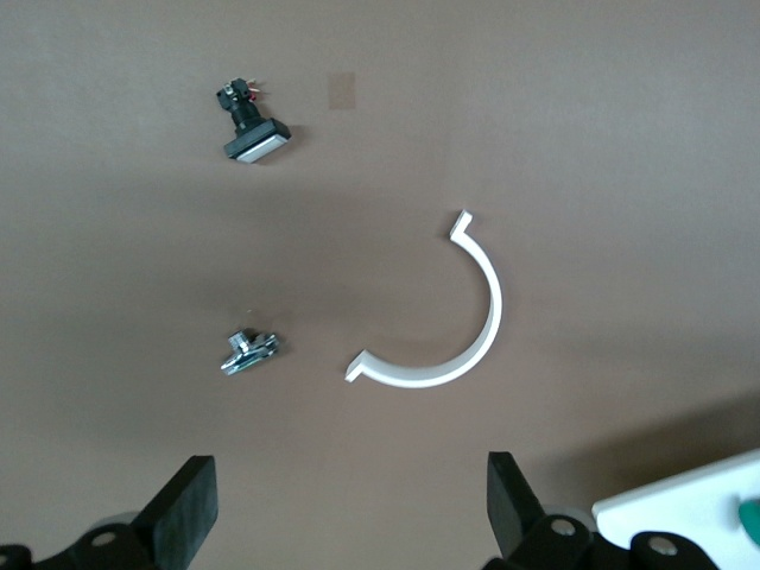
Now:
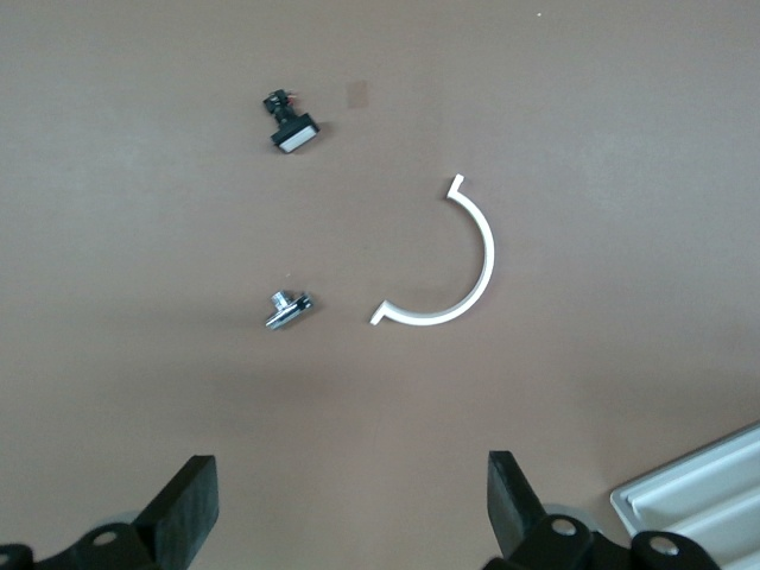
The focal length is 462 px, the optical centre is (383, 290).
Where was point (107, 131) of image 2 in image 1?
[15, 114]
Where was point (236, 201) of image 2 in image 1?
[184, 218]
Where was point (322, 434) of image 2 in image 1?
[285, 485]
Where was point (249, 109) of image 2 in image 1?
[200, 100]
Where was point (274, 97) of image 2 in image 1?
[231, 90]
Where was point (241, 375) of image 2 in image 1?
[194, 417]
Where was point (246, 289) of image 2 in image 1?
[198, 323]
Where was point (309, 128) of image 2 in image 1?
[275, 138]
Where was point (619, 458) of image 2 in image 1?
hidden
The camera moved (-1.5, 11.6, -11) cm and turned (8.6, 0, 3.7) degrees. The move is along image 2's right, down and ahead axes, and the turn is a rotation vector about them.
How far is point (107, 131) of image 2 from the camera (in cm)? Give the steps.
Match in image 1: (15, 114)
Lens distortion: small
Corrected for the turn = (15, 114) rotated by (-8.6, 0, -3.7) degrees = (22, 212)
Shift in x = 22 − 107 = -85 px
Pixels from centre = 22 − 383 = -361 px
Depth = (focal length × move right − pixels from centre × move ahead) / shift = (462 × (-1.5) − (-361) × (-11)) / (-85) = (-693 − 3971) / (-85) = -4664 / (-85) = 54.9 cm
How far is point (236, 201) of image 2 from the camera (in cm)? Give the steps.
Match in image 1: (184, 218)
Lens distortion: small
Corrected for the turn = (184, 218) rotated by (-8.6, 0, -3.7) degrees = (184, 301)
Shift in y = 301 − 201 = 100 px
Pixels from centre = 301 − 290 = 11 px
Depth = (focal length × move down − pixels from centre × move ahead) / shift = (462 × 11.6 − 11 × (-11)) / 100 = (5359.2 − (-121)) / 100 = 5480.2 / 100 = 54.8 cm
